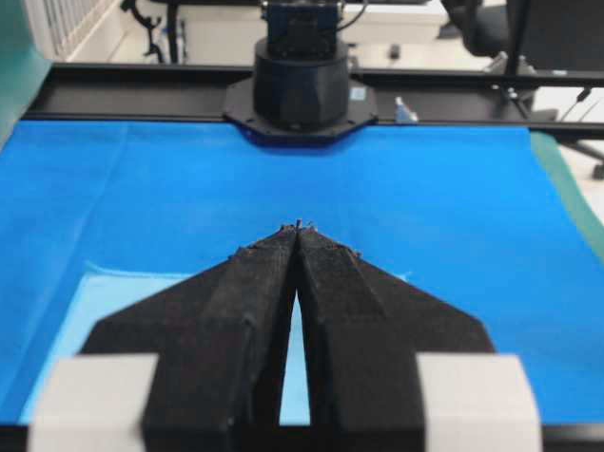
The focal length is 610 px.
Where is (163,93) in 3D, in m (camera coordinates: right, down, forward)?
(-0.198, -0.189, 0.858)

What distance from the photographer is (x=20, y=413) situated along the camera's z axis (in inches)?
3.44

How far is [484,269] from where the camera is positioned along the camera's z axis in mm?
125

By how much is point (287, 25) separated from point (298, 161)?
0.159 meters

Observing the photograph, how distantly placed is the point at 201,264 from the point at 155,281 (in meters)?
0.414

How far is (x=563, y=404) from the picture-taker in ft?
0.294

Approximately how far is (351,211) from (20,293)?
1.778 ft

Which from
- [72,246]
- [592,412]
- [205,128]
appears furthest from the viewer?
[205,128]

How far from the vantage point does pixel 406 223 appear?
62.3 centimetres

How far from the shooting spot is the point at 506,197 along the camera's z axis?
659mm

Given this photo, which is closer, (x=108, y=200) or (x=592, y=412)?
(x=592, y=412)

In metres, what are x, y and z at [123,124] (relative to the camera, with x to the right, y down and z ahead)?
(-0.234, -0.133, 0.789)

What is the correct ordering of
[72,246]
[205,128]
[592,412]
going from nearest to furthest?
[592,412] → [72,246] → [205,128]

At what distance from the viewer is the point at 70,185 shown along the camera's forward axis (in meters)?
0.661

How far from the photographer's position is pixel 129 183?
66.7 cm

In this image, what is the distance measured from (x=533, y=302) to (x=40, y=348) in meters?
0.081

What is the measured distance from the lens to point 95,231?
0.598 metres

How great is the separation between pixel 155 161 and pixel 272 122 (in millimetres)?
154

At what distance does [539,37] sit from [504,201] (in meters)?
1.013

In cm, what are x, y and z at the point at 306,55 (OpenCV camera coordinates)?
(0.6, -20.4, 72.0)

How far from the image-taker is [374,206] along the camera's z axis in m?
0.644

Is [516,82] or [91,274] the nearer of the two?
[91,274]
